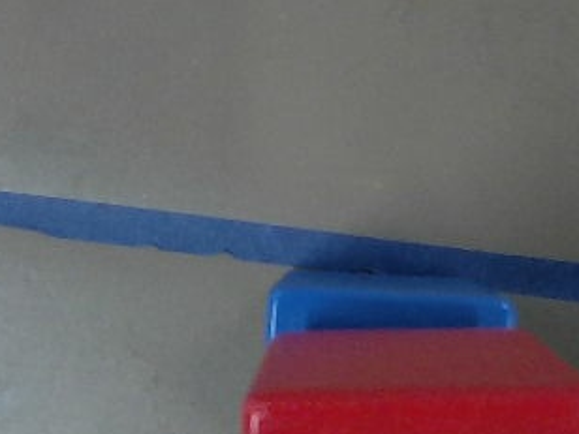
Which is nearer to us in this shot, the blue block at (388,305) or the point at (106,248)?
the blue block at (388,305)
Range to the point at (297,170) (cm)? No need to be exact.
roughly 22 cm
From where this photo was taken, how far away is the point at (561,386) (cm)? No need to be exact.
roughly 12 cm
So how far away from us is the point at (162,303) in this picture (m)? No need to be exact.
roughly 0.22 m
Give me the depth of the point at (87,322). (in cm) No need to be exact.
roughly 22 cm
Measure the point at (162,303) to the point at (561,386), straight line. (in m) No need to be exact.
roughly 0.13 m
